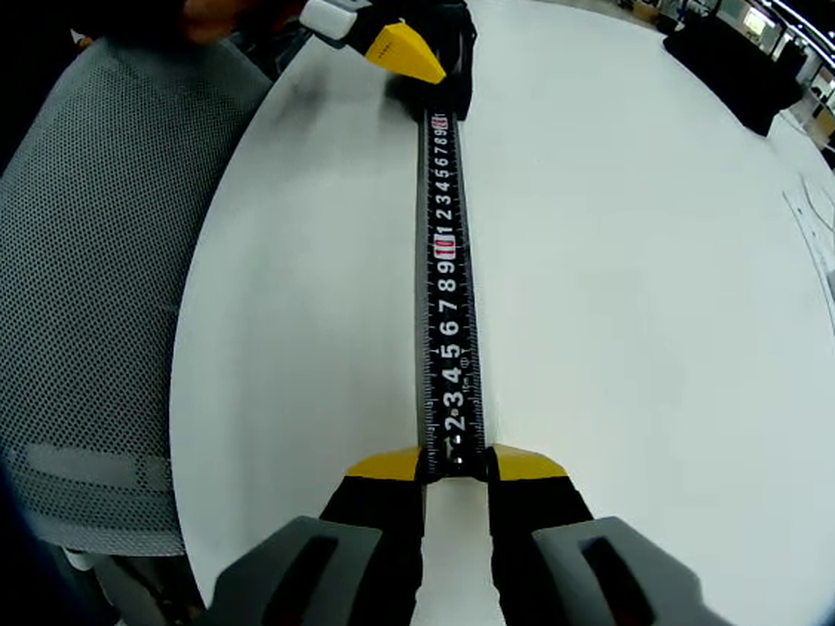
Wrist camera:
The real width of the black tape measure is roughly 24 mm.
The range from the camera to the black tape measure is 118 mm.
